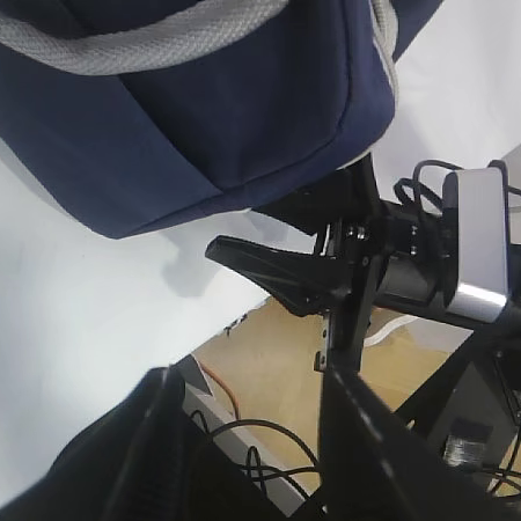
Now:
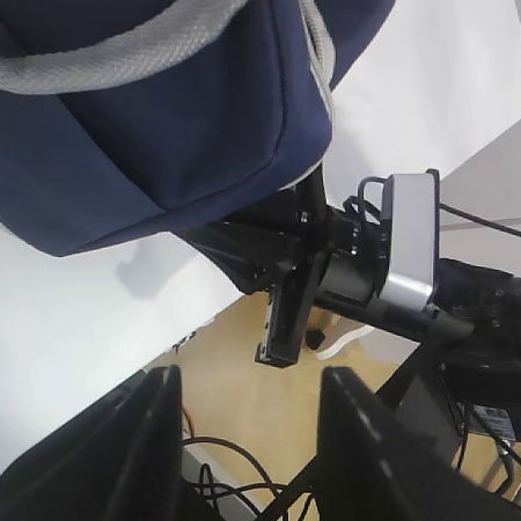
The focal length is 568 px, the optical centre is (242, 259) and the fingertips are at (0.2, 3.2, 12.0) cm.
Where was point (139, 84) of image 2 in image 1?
[200, 62]
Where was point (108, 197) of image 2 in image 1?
[165, 181]
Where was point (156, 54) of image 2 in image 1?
[219, 30]
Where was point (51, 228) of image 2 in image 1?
[107, 209]
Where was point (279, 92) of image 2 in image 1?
[345, 64]
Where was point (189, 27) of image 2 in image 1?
[251, 1]
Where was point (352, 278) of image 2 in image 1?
[412, 278]
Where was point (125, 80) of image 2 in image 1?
[187, 57]
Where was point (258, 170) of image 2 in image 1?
[321, 147]
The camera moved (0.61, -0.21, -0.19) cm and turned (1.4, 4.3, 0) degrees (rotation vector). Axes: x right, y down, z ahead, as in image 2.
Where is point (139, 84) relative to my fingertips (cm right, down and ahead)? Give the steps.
Match in image 1: (200, 62)
Lens distortion: small
Without the rotation = (200, 62) rotated by (-1.4, -4.3, 0) degrees = (157, 76)
Parallax in x = 157 - 139 = 18 px
Pixels from centre = 157 - 242 = -85 px
Depth = (focal length * move right - pixels from centre * move ahead) / parallax = (568 * 0.61 - (-85) * (-0.19)) / 18 = (346.48 - 16.15) / 18 = 330.33 / 18 = 18.4 cm
Right of the camera = (x - centre x) * depth / focal length = (139 - 242) * 18.4 / 568 = -3.3 cm
Down from the camera = (y - centre y) * depth / focal length = (84 - 259) * 18.4 / 568 = -5.7 cm
From the fingertips = (right, down, depth) - fingertips = (-3.3, -5.7, 18.4) - (0.2, 3.2, 12.0) = (-3.5, -8.9, 6.4) cm
Would the fingertips close on that exact spot? no
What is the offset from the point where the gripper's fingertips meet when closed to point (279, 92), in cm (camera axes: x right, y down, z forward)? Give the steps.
Match in image 1: (345, 64)
Lens distortion: small
Without the rotation = (345, 64) rotated by (-1.4, -4.3, 0) degrees = (301, 81)
Parallax in x = 301 - 279 = 22 px
Pixels from centre = 301 - 242 = 59 px
Depth = (focal length * move right - pixels from centre * move ahead) / parallax = (568 * 0.61 - 59 * (-0.19)) / 22 = (346.48 - (-11.21)) / 22 = 357.69 / 22 = 16.3 cm
Right of the camera = (x - centre x) * depth / focal length = (279 - 242) * 16.3 / 568 = 1.1 cm
Down from the camera = (y - centre y) * depth / focal length = (92 - 259) * 16.3 / 568 = -4.8 cm
From the fingertips = (right, down, depth) - fingertips = (1.1, -4.8, 16.3) - (0.2, 3.2, 12.0) = (0.9, -8.0, 4.3) cm
Would the fingertips close on that exact spot? no
